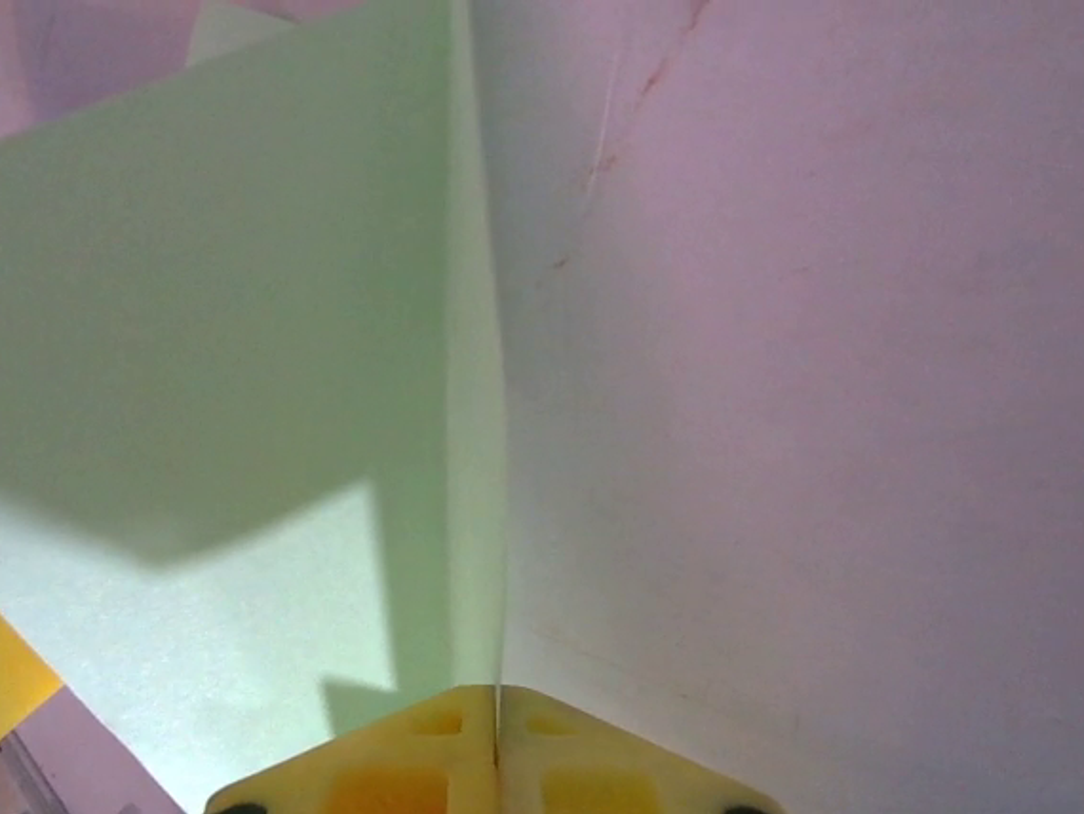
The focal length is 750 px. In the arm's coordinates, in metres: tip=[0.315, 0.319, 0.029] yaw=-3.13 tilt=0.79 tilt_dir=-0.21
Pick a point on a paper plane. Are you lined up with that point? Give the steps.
Paper plane: pixel (206, 381)
Spot straight below the gripper: (571, 674)
Gap right in the image ≈ -0.042 m
Gap up in the image ≈ 0.039 m
Image right, in the arm's axes = (cos(yaw), sin(yaw)) = (cos(-3.13), sin(-3.13)) = (-1.000, -0.012)
Image up, in the arm's axes = (-sin(yaw), cos(yaw)) = (0.012, -1.000)
Move = gap right × image right + gap up × image up = -0.042 × (-1.000, -0.012) + 0.039 × (0.012, -1.000) = (0.042, -0.038) m
Goal = tip + move = (0.315, 0.319) + (0.042, -0.038) = (0.357, 0.281) m
Length of the move = √(0.042² + (-0.038)²) = 0.057 m
Lined up (within 0.02 m)? 0.057 ≥ 0.02, so no
